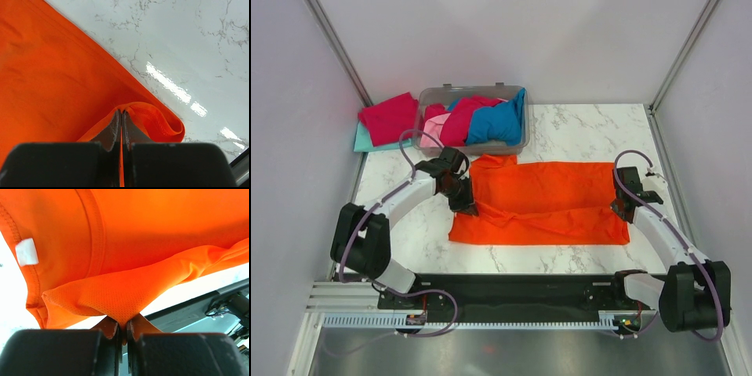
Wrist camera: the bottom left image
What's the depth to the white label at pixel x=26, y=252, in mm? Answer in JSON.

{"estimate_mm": 138}

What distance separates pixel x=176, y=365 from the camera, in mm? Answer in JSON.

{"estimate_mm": 30}

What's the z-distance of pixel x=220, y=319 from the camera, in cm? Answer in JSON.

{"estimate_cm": 63.2}

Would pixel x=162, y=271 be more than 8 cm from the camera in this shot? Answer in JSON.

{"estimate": true}

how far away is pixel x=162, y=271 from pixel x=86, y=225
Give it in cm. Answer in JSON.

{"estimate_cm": 9.5}

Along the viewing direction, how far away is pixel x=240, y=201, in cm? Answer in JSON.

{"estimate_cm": 23.0}

